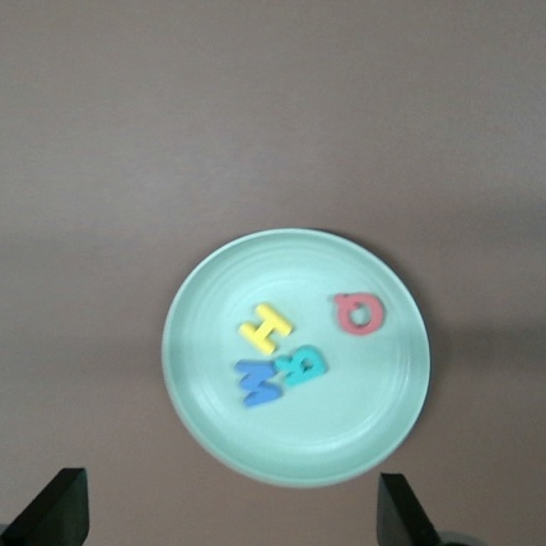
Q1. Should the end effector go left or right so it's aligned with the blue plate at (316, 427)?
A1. Easy: right.

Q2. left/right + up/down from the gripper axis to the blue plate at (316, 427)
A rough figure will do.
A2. Move the gripper 2 in right and 2 in down.

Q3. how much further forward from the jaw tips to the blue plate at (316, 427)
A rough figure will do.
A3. Close to 9 in.

